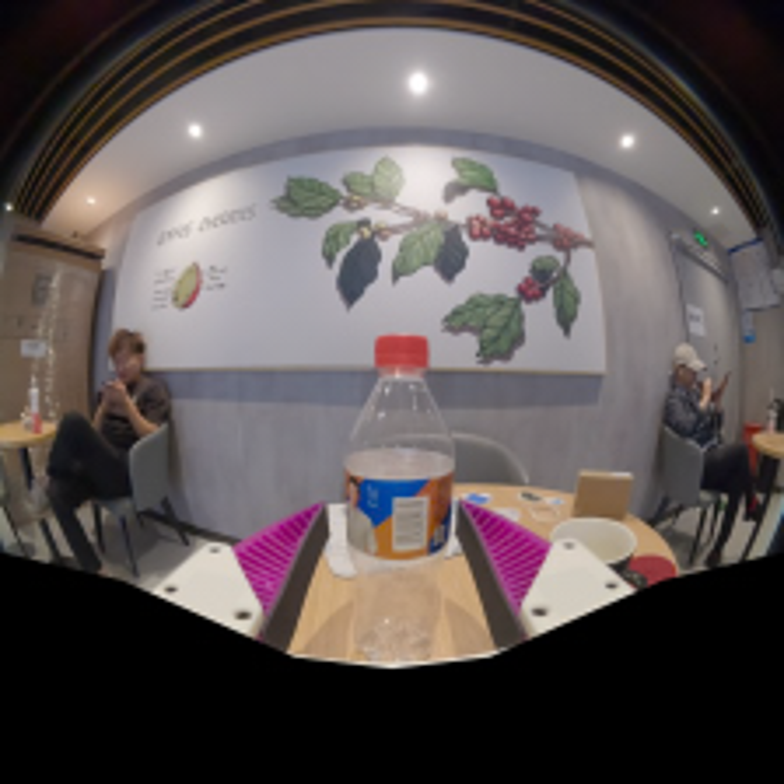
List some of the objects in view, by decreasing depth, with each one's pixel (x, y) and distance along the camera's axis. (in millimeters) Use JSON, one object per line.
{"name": "botanical wall picture", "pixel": [376, 232], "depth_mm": 1300}
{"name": "gray chair", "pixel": [477, 460], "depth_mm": 1137}
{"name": "gray chair", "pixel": [148, 460], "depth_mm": 1047}
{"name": "brown cardboard box", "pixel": [600, 495], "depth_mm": 396}
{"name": "white napkin", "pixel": [337, 554], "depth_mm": 343}
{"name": "white bowl", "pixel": [603, 537], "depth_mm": 199}
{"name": "red round object", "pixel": [390, 351], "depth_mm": 169}

